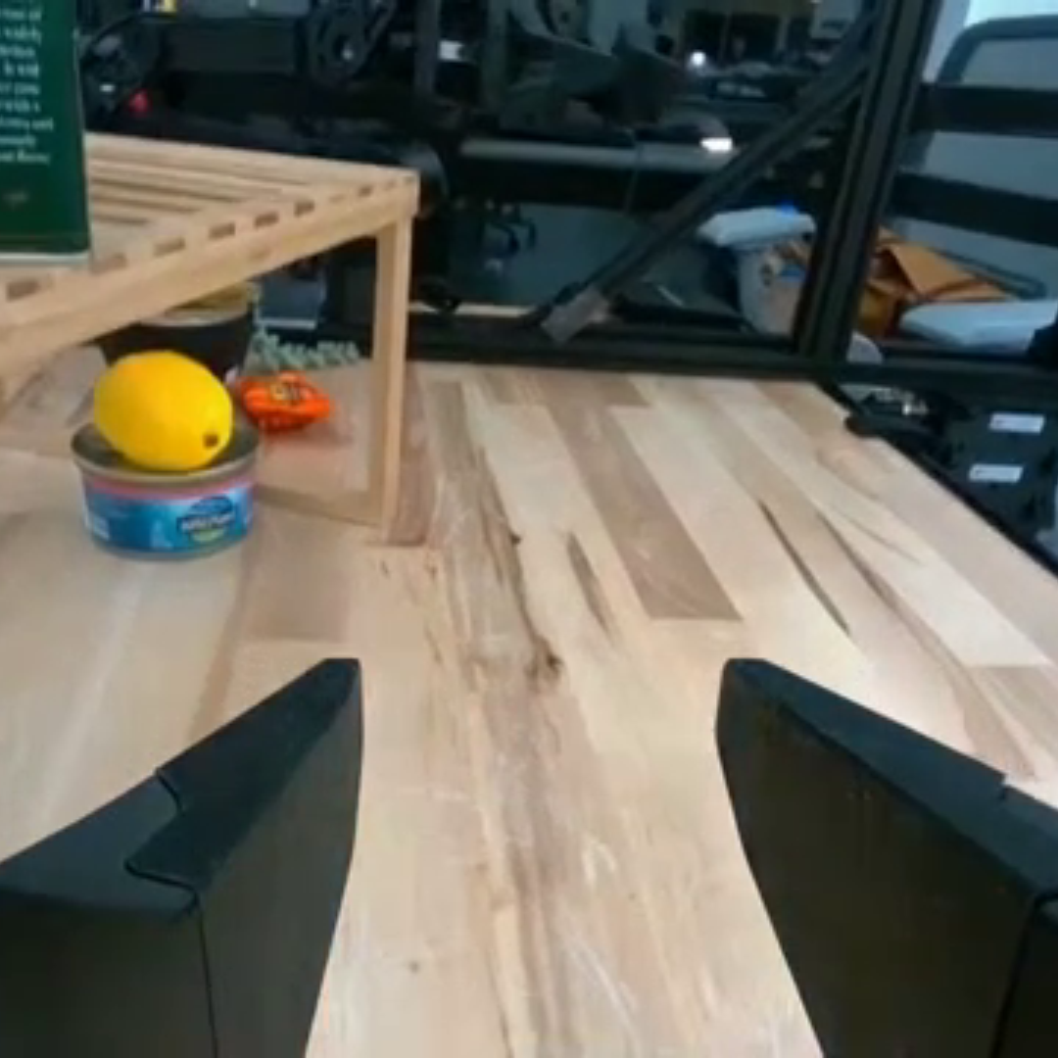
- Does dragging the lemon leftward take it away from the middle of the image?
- yes
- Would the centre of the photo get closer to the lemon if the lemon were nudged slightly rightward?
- yes
